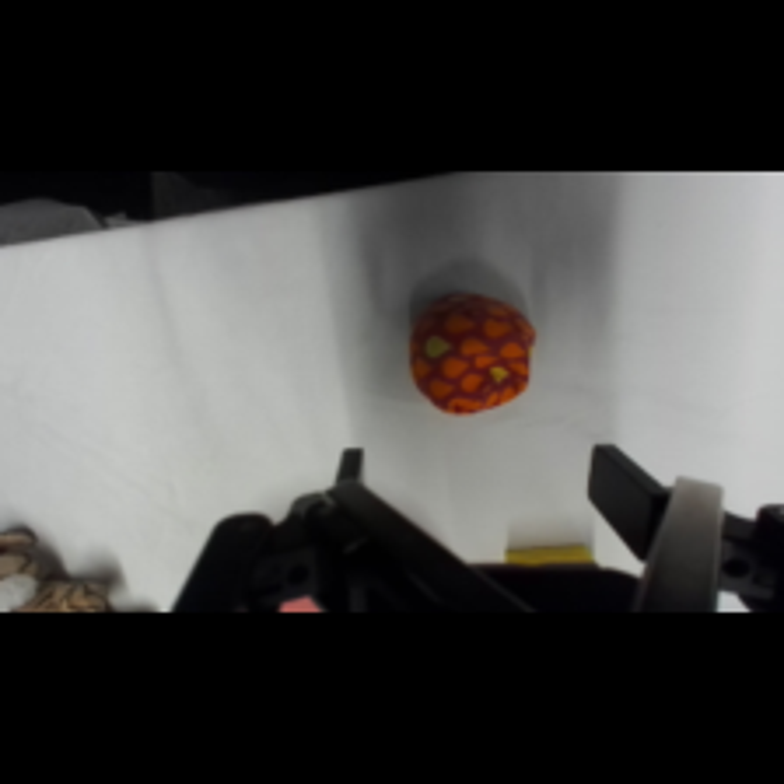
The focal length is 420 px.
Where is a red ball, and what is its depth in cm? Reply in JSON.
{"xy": [470, 351], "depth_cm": 20.9}
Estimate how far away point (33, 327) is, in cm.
26.7
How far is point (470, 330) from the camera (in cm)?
20.8
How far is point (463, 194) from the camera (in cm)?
23.6
